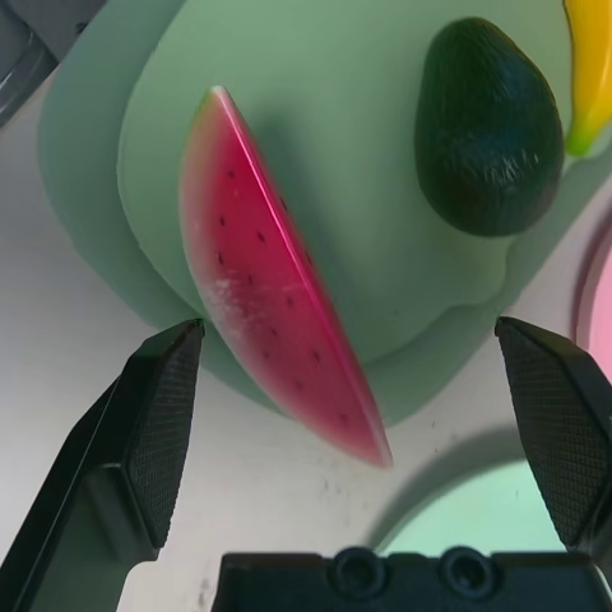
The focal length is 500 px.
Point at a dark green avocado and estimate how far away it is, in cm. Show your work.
Pixel: (487, 120)
Opposite edges: (416, 126), (560, 126)
Size in pixels = 560 − 416 = 144 px
Real size ≈ 5.4 cm
Distance = focal length × real size / size in pixels = 500 × 5.4 / 144 = 18.8 cm
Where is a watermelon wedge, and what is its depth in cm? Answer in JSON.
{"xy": [267, 300], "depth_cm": 15.8}
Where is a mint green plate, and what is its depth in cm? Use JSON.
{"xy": [411, 357], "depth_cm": 23.0}
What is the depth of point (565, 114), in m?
0.241
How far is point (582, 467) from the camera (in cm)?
8.5
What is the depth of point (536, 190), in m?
0.186
